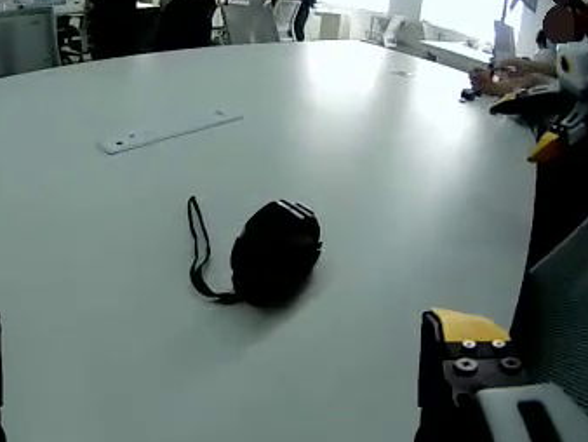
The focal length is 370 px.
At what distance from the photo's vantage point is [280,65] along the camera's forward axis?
45.44 inches

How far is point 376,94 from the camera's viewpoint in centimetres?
101.4

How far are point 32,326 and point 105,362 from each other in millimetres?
76

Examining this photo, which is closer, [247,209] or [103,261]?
[103,261]

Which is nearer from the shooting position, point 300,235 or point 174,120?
point 300,235

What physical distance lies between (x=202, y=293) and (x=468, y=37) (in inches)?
217.77

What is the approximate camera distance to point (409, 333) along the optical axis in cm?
33.6

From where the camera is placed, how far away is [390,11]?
4991 millimetres

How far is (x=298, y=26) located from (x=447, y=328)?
439.3 cm

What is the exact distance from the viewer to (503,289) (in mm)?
399

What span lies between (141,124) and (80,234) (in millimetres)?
317

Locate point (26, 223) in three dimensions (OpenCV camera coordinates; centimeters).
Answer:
(-30.1, 1.7, 34.1)

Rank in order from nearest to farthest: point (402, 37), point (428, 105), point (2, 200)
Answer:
1. point (2, 200)
2. point (428, 105)
3. point (402, 37)

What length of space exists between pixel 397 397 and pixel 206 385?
0.155 metres

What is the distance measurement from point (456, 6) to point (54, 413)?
5.898 m

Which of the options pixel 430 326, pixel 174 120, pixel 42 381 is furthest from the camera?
pixel 174 120

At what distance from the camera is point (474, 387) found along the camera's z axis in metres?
0.076

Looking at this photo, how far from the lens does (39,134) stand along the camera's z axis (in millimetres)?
507

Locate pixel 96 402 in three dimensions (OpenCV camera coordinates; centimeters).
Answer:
(-13.4, 14.3, 22.0)

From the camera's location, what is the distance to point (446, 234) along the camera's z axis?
0.482 m

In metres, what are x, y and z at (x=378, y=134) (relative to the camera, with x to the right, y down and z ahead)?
(0.181, -0.173, 0.746)

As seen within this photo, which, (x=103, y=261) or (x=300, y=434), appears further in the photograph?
(x=103, y=261)

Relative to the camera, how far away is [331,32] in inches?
202.83
